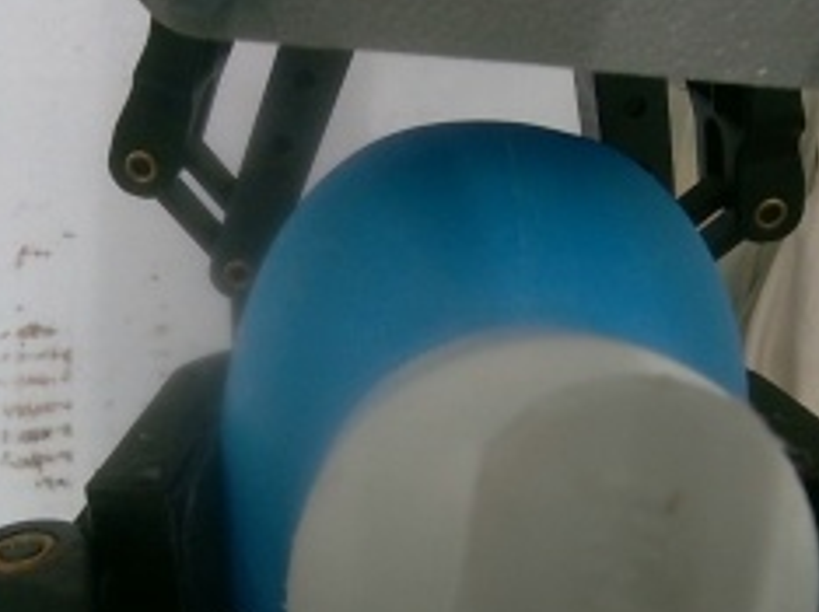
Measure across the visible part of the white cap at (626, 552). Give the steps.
True size ≈ 4.1 cm
Opposite edges: (295, 552), (817, 552)
Apparent size = 817 − 295 = 522 px
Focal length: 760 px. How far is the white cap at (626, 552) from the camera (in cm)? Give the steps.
Distance from the camera = focal length × true size ÷ apparent size = 760 × 4.1 ÷ 522 = 6.0 cm
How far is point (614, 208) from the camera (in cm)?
8.1
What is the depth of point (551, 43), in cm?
6.3
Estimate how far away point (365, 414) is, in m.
0.062
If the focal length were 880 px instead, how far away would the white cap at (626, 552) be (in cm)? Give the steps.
Distance from the camera = focal length × true size ÷ apparent size = 880 × 4.1 ÷ 522 = 6.9 cm
